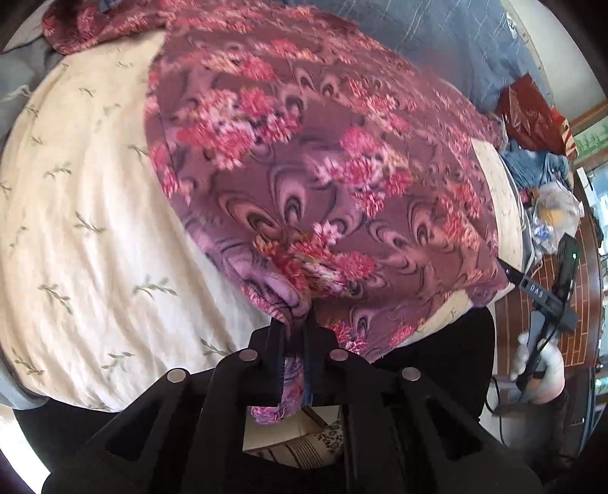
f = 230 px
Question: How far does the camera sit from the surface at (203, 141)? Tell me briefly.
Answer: Looks like 106 millimetres.

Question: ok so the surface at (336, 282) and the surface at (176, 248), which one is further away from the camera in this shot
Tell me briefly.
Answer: My answer is the surface at (336, 282).

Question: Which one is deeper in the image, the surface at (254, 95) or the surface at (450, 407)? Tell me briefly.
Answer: The surface at (254, 95) is deeper.

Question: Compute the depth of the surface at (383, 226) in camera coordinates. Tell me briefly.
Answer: 136 millimetres from the camera.

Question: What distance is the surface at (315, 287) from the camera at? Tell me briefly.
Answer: The surface at (315, 287) sits about 120 millimetres away.

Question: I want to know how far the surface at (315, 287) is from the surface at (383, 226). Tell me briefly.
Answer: 58 millimetres or so.

